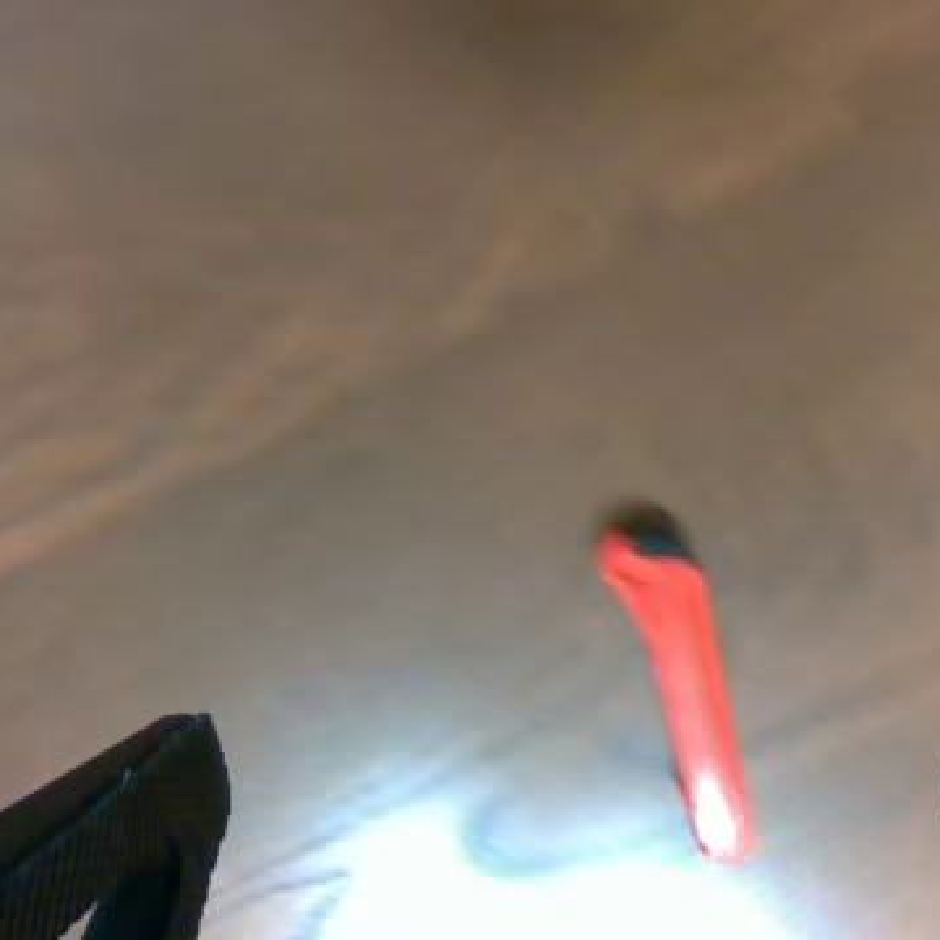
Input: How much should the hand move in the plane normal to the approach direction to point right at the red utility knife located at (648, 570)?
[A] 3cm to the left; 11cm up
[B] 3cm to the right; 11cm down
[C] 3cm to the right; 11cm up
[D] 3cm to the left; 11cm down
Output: B
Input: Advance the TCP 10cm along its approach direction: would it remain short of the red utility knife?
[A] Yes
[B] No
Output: A
